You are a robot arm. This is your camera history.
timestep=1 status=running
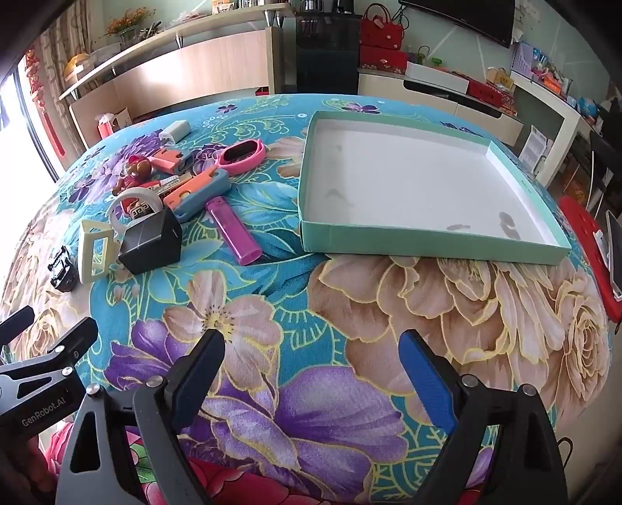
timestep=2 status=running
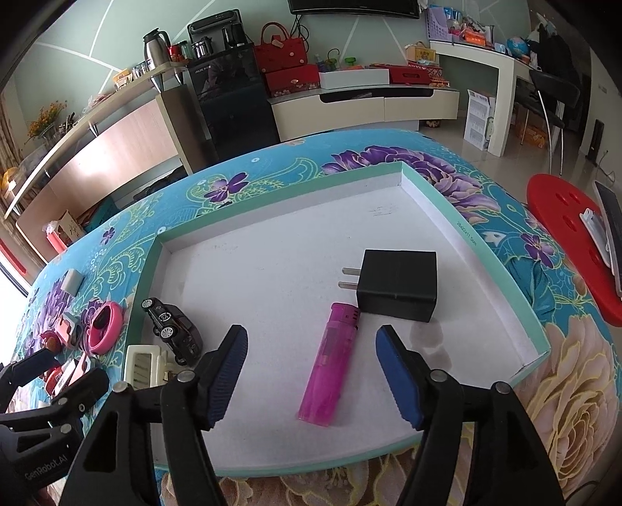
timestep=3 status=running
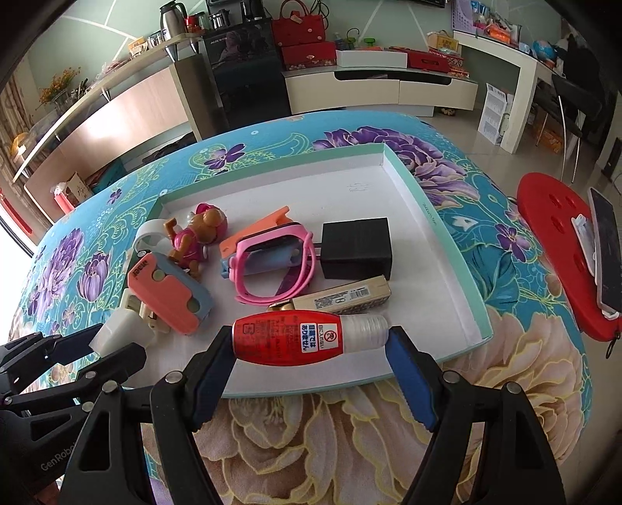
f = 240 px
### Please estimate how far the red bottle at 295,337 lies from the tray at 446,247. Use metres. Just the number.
0.135

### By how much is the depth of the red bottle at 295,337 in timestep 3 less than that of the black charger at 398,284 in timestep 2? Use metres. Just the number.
0.035

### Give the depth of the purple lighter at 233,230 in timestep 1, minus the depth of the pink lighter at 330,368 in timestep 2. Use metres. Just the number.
0.047

